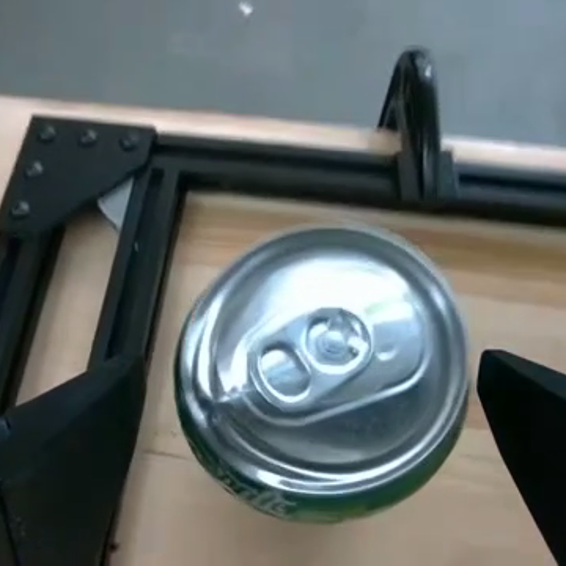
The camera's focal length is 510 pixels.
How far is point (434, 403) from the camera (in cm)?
10.4
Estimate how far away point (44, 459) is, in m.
0.067
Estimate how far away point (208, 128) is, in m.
0.242
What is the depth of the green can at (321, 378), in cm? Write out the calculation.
Physical span ≈ 6.3 cm
Edge pixels: (321, 228), (321, 519)
Apparent span = 519 − 228 = 291 px
Distance = focal length × physical span / apparent span = 510 × 6.3 / 291 = 11.0 cm
